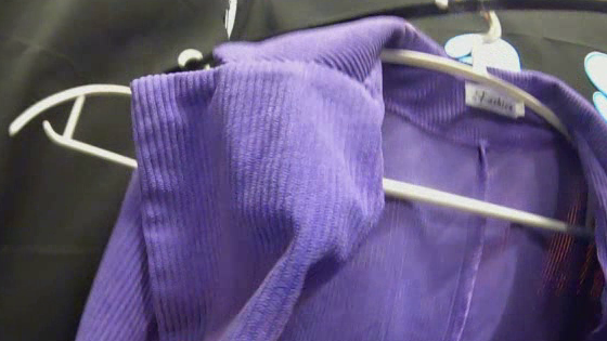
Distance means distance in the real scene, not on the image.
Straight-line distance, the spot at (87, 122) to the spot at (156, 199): 55.4 centimetres.
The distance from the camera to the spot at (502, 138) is 21.9 centimetres.
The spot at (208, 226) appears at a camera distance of 14.0 centimetres.
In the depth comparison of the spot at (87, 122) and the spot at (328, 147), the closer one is the spot at (328, 147).
